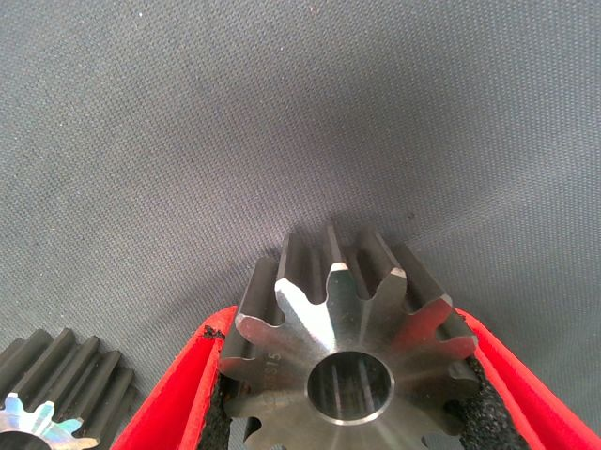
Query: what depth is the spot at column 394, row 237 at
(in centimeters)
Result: That's 10.0 cm.
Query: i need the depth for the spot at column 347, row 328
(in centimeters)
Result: Approximately 6.6 cm.
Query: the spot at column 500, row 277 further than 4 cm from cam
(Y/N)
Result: Y
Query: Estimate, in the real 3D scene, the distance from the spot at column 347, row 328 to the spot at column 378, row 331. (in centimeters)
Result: 0.6 cm
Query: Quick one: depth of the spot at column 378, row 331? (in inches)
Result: 2.6 in, roughly.
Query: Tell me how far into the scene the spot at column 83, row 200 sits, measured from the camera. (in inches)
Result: Close to 3.5 in.
